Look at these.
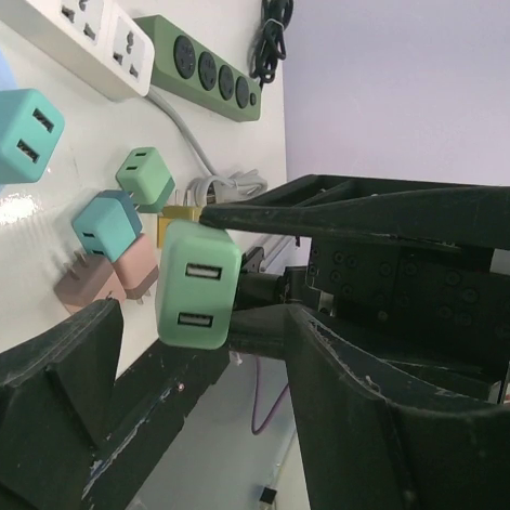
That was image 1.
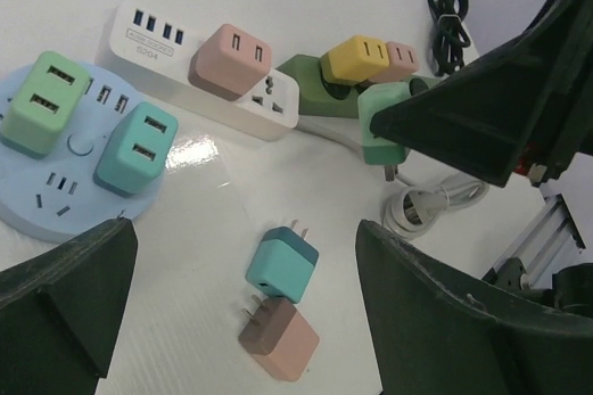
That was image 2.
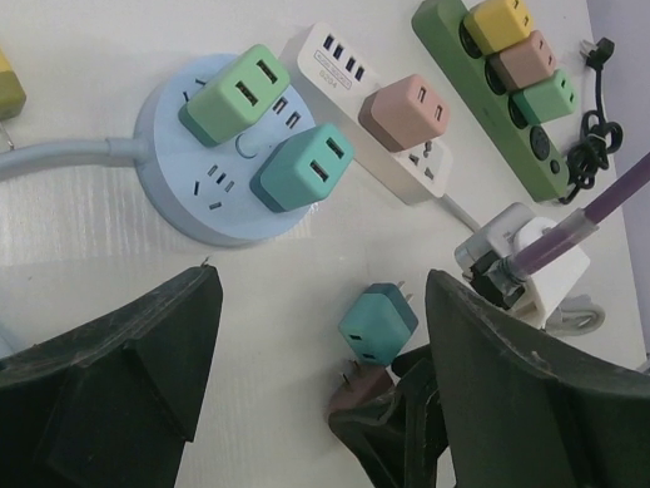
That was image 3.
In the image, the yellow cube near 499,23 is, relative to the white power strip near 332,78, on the right.
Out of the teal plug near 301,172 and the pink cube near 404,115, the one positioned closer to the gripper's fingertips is the teal plug.
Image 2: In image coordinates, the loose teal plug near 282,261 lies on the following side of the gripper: right.
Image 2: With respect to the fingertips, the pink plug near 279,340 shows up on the right side of the frame.
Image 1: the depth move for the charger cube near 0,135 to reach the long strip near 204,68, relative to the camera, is farther
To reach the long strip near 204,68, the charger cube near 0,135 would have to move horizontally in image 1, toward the right.
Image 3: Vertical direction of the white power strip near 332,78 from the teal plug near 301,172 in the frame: up
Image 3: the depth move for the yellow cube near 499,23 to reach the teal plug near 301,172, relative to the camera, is closer
